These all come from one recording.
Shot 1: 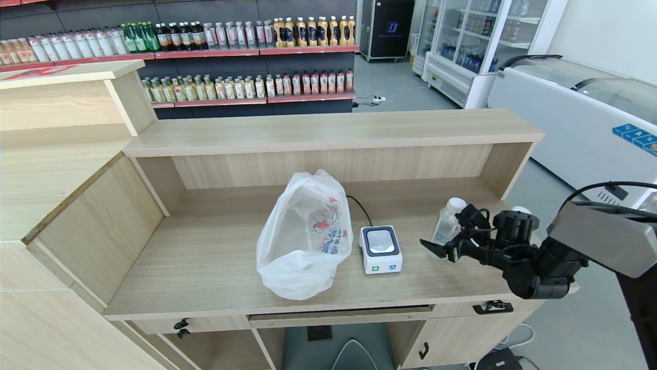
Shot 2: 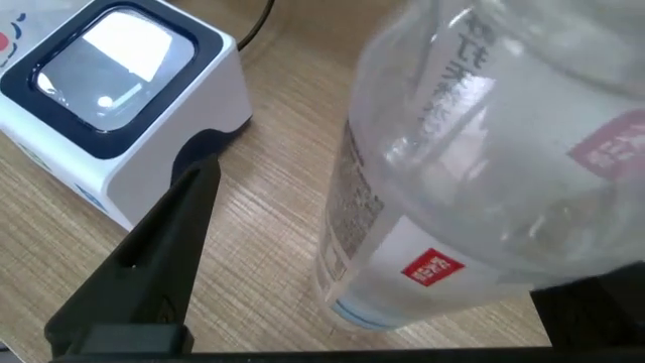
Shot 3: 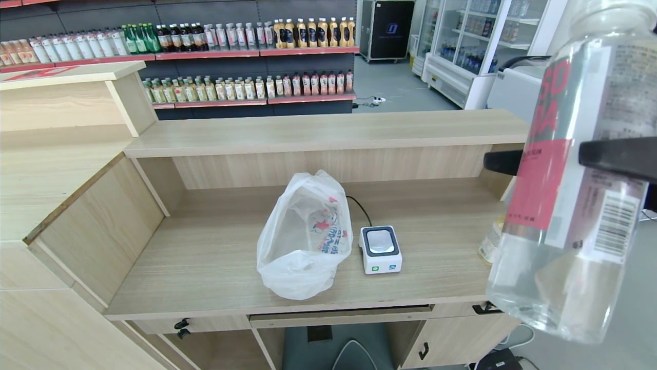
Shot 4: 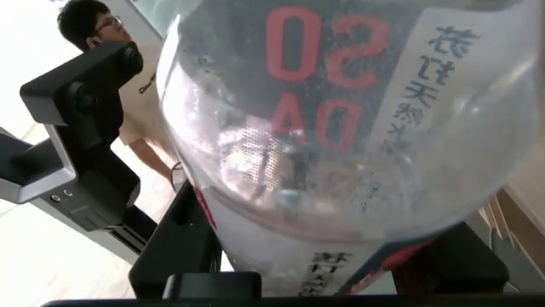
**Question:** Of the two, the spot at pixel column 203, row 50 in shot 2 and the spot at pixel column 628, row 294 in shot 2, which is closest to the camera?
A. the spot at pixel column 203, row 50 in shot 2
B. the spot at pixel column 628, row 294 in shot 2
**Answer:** B.

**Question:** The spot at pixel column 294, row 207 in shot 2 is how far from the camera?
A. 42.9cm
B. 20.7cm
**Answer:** B.

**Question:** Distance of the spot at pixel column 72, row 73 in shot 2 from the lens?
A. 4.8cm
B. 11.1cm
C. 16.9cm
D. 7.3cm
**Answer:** C.

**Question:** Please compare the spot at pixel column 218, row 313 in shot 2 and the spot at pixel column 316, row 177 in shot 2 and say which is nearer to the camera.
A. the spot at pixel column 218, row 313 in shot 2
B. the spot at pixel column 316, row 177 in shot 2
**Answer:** A.

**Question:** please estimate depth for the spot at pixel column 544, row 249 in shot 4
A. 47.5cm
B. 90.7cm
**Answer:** B.

